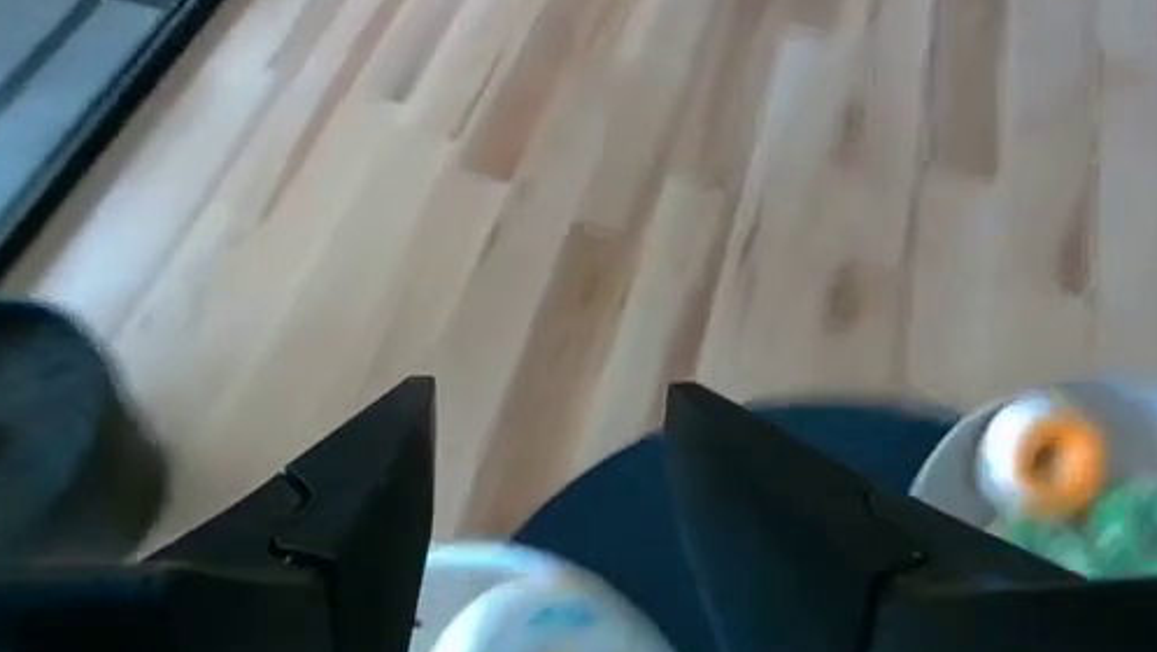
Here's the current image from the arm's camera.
Question: What's the actual width across the orange donut at column 1062, row 448? Report lengths in cm.
Answer: Approximately 3.7 cm

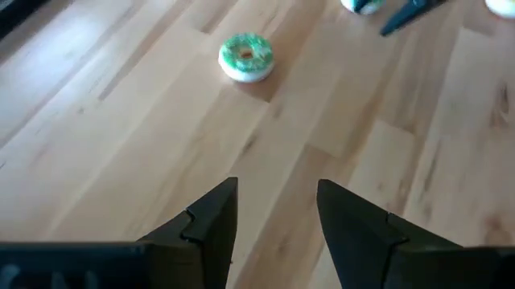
Question: What's the actual width across the green donut at column 245, row 50? Report lengths in cm.
Answer: Approximately 4.8 cm

